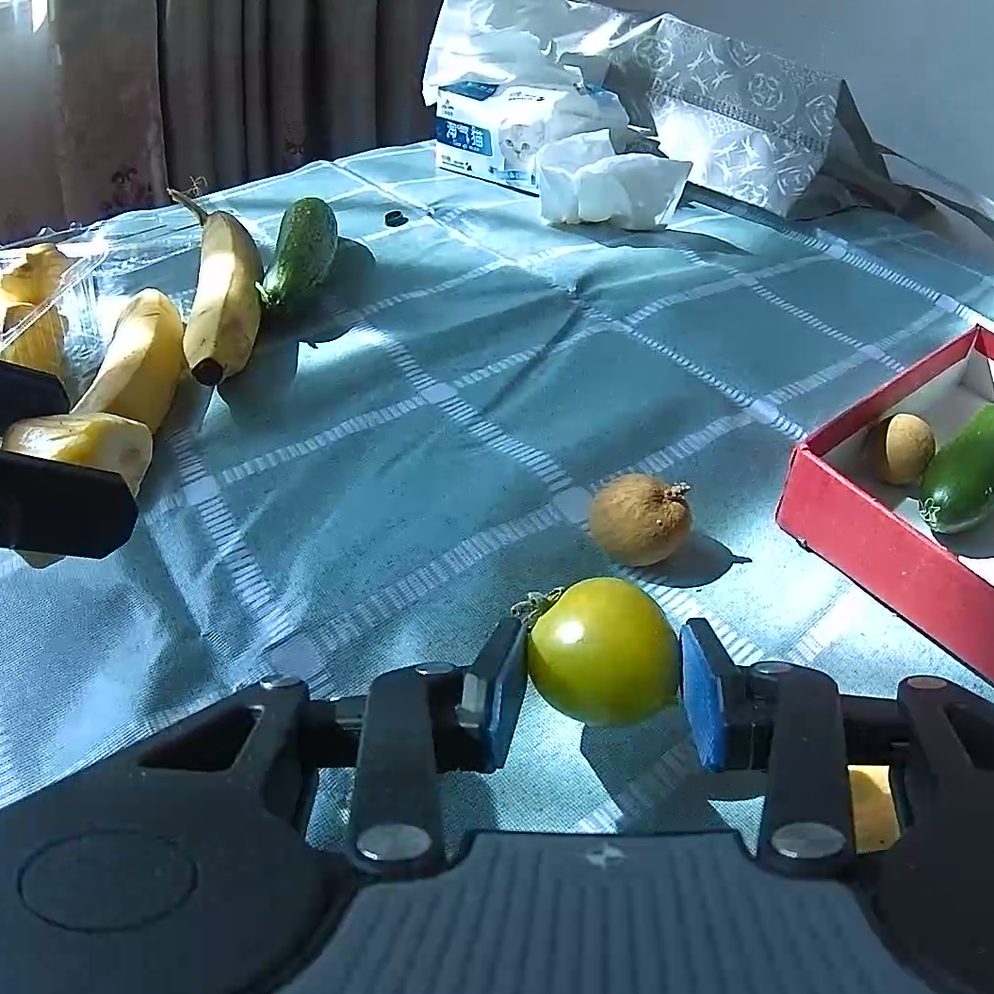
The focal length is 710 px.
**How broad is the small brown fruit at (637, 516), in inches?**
~1.3 in

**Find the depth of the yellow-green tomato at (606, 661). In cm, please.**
~12.8 cm

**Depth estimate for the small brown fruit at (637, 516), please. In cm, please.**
~21.0 cm

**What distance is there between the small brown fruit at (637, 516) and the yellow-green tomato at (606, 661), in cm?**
~8.5 cm

